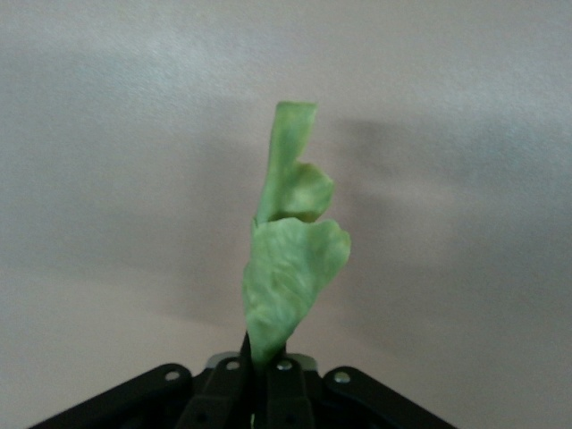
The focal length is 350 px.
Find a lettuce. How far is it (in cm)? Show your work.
Location: (298, 254)
Opposite edges: (251, 230), (350, 246)
Size in the image = sqrt((350 - 251)^2 + (246 - 230)^2) = 100 px
Real size: about 3.7 cm
Distance = focal length * real size / size in the image = 350 * 3.7 / 100 = 12.9 cm
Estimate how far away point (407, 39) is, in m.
0.185
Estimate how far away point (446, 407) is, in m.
0.259
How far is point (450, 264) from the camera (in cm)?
22.3
